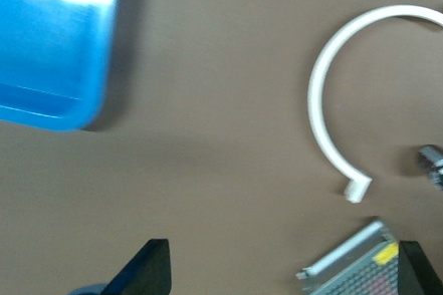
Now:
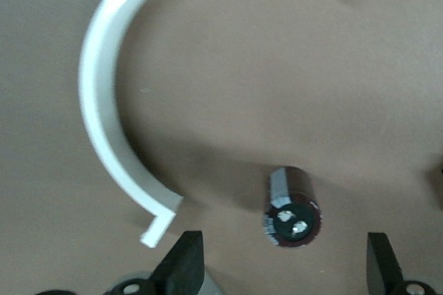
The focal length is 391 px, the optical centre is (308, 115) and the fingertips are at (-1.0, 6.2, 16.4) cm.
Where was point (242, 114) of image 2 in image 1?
[398, 114]
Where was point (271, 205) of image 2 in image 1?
[434, 165]
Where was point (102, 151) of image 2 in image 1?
[323, 142]
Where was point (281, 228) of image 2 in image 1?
out of view
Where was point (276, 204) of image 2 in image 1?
[439, 163]
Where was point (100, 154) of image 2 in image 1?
[322, 144]
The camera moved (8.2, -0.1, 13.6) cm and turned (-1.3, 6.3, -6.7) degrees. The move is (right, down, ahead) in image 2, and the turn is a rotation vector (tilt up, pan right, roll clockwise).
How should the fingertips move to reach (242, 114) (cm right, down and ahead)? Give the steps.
In image 1: (398, 114)
Lens distortion: small
Corrected for the turn = (398, 114) rotated by (1.3, -6.3, 6.7) degrees = (354, 113)
Disparity in x = 354 - 242 = 112 px
Pixels from centre = 354 - 308 = 46 px
Depth = (focal length * move right - pixels from centre * move ahead) / disparity = (391 * 8.2 - 46 * 13.6) / 112 = (3206.2 - 625.6) / 112 = 2580.6 / 112 = 23.0 cm
Right of the camera = (x - centre x) * depth / focal length = (242 - 308) * 23.0 / 391 = -3.9 cm
Down from the camera = (y - centre y) * depth / focal length = (114 - 115) * 23.0 / 391 = -0.1 cm
From the fingertips = (right, down, depth) - fingertips = (-3.9, -0.1, 23.0) - (-1.0, 6.2, 16.4) = (-2.9, -6.3, 6.6) cm
Between the fingers? no
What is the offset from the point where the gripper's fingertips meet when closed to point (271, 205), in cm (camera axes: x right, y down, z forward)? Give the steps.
In image 1: (434, 165)
Lens distortion: small
Corrected for the turn = (434, 165) rotated by (1.3, -6.3, 6.7) degrees = (382, 166)
Disparity in x = 382 - 271 = 111 px
Pixels from centre = 382 - 308 = 74 px
Depth = (focal length * move right - pixels from centre * move ahead) / disparity = (391 * 8.2 - 74 * 13.6) / 111 = (3206.2 - 1006.4) / 111 = 2199.8 / 111 = 19.8 cm
Right of the camera = (x - centre x) * depth / focal length = (271 - 308) * 19.8 / 391 = -1.9 cm
Down from the camera = (y - centre y) * depth / focal length = (205 - 115) * 19.8 / 391 = 4.6 cm
From the fingertips = (right, down, depth) - fingertips = (-1.9, 4.6, 19.8) - (-1.0, 6.2, 16.4) = (-0.9, -1.6, 3.4) cm
Between the fingers? no
